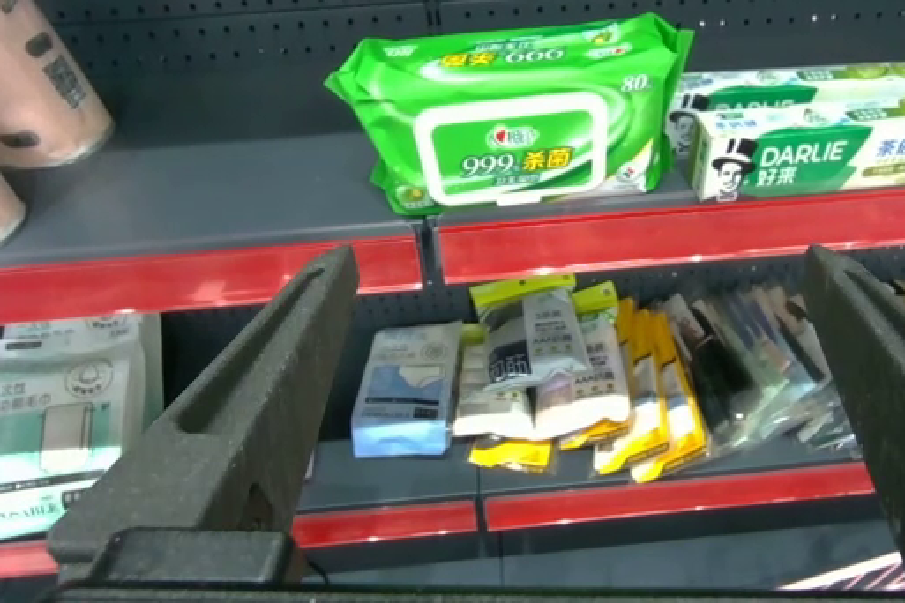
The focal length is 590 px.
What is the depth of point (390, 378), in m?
0.750
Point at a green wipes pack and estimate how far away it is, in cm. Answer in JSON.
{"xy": [510, 115], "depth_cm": 33.7}
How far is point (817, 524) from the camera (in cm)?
103.7
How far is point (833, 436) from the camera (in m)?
0.748
